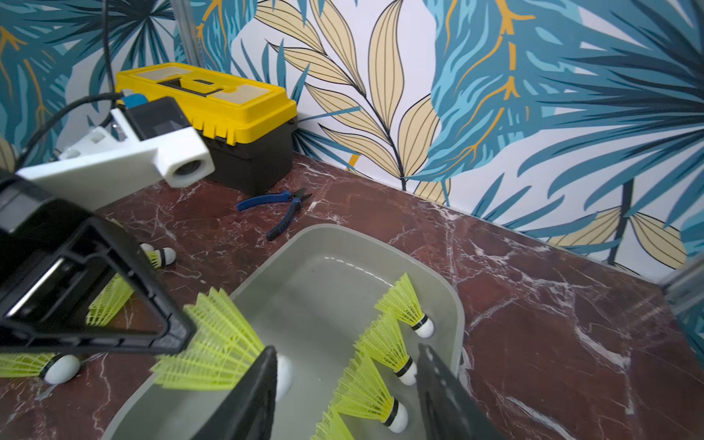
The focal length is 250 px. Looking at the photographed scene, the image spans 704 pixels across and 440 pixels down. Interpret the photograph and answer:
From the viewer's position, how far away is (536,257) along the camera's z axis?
475mm

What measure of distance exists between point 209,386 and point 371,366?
174mm

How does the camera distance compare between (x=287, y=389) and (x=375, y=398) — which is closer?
(x=375, y=398)

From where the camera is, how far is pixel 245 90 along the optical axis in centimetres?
49.1

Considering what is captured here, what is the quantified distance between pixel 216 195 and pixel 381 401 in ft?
1.560

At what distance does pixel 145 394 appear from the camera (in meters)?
0.227

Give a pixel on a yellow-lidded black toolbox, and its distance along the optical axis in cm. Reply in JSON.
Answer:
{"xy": [228, 103], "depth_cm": 43.1}

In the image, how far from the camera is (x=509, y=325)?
37.2 cm

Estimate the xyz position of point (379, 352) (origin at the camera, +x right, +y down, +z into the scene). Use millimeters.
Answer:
(40, 149, 291)

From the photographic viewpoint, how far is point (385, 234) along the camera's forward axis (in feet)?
1.602

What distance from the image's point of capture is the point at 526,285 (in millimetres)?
427

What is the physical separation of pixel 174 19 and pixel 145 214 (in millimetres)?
528

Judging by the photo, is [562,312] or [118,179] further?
[562,312]

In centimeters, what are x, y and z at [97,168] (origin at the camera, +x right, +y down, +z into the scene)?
(-14.2, -2.6, 14.1)

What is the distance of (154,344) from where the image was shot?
139 millimetres

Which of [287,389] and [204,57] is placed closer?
[287,389]

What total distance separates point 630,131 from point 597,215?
0.148 meters

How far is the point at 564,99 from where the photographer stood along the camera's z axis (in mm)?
414
